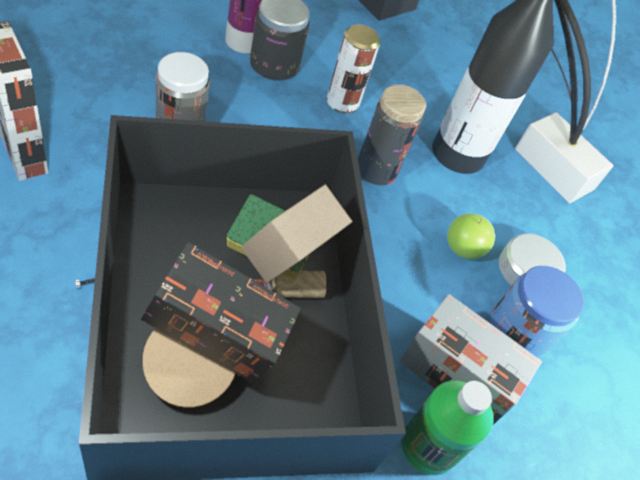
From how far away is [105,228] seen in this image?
741 millimetres

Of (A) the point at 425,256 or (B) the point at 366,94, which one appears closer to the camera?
(A) the point at 425,256

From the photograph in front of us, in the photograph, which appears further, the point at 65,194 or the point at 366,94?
the point at 366,94

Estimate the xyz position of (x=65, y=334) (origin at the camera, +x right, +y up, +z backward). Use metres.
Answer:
(-0.288, -0.107, -0.791)

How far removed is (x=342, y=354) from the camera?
2.764 ft

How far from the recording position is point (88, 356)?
65.5 cm

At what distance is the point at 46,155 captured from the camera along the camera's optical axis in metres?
0.93

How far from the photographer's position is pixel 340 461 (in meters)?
0.72

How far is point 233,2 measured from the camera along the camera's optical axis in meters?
1.06

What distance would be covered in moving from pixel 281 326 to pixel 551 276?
35.9 cm

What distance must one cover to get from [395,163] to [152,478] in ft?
1.70

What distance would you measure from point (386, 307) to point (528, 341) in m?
0.18

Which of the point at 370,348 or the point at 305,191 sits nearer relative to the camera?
the point at 370,348

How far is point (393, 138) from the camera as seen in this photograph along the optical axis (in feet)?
3.06

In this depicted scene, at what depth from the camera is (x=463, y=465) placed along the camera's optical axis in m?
0.79

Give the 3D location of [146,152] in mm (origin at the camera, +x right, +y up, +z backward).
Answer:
(-219, 111, -883)

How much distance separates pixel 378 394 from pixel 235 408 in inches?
6.40
